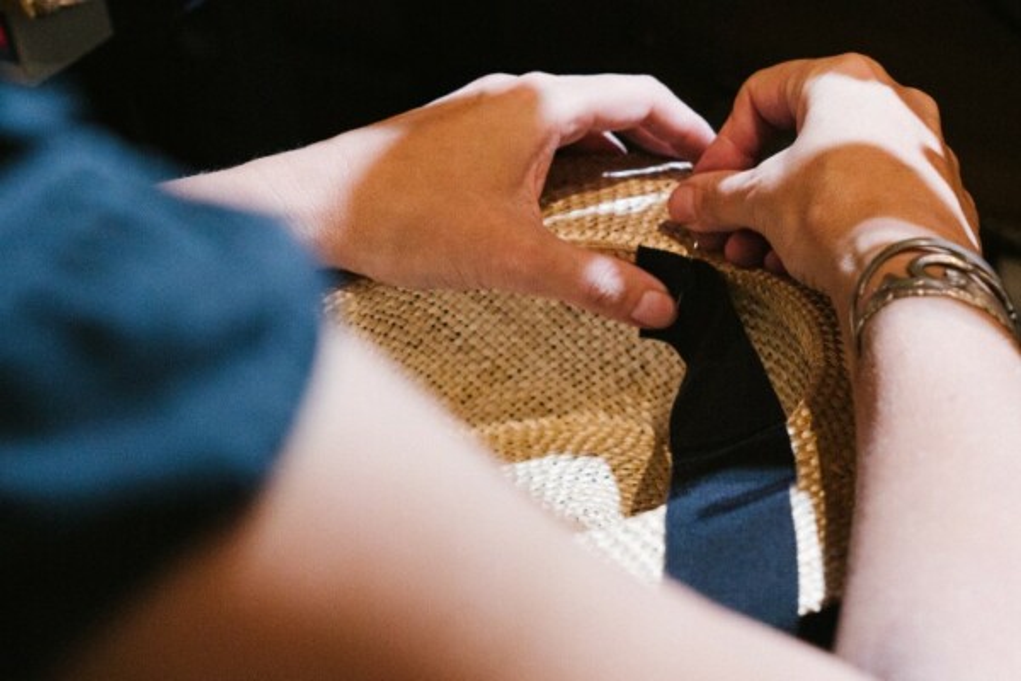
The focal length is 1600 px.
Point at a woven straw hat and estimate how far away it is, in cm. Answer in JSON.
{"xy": [618, 380], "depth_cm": 54.8}
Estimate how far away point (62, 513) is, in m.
0.290
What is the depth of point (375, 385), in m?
0.313
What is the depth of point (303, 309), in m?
0.306
